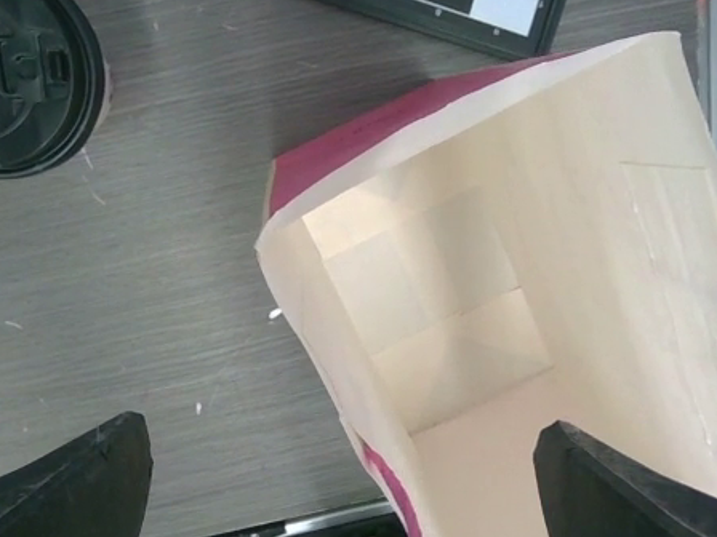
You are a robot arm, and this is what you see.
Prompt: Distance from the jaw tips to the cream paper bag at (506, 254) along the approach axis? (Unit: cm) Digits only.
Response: 25.2

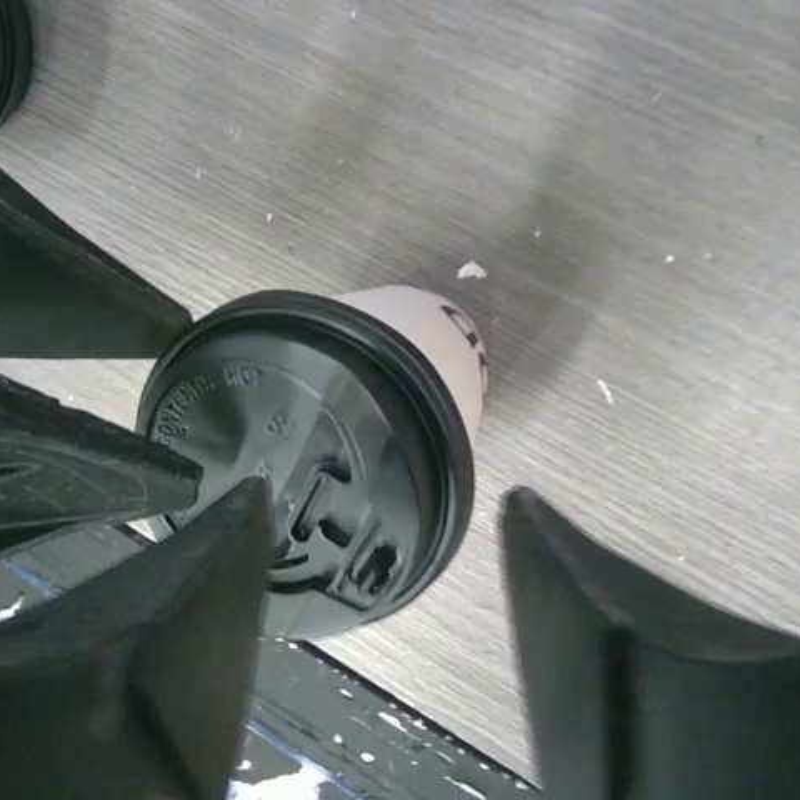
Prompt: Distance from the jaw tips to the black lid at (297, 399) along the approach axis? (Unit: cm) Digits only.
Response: 2.6

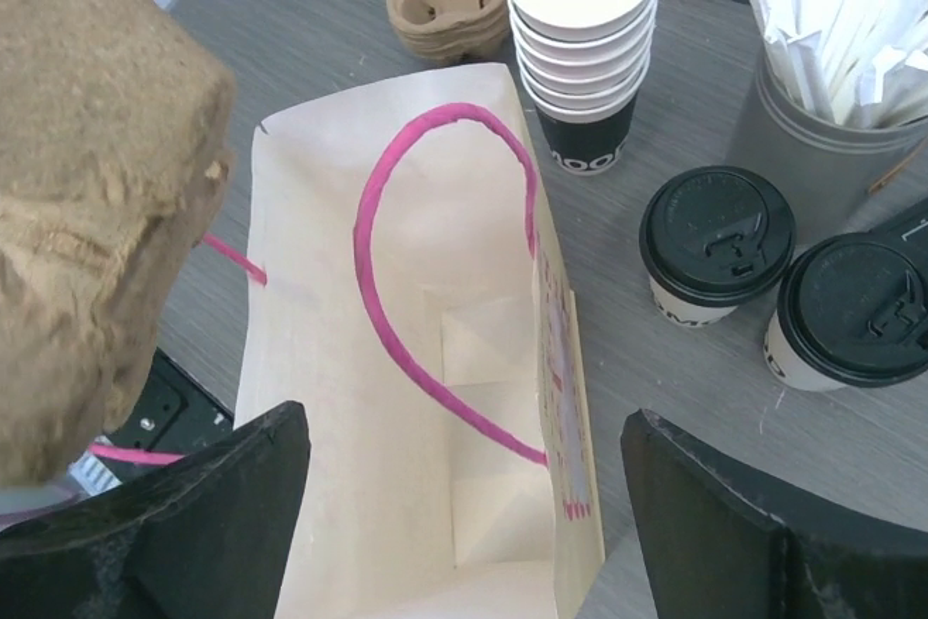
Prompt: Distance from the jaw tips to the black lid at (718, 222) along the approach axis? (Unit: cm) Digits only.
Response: 20.8

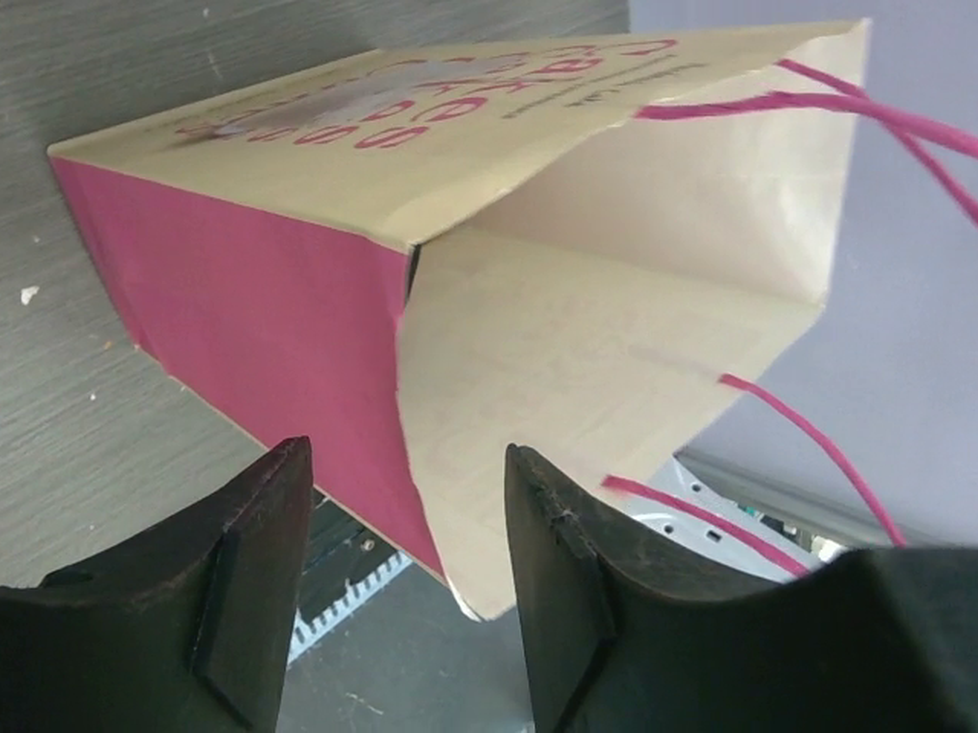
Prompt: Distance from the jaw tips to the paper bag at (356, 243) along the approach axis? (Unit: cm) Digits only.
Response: 2.1

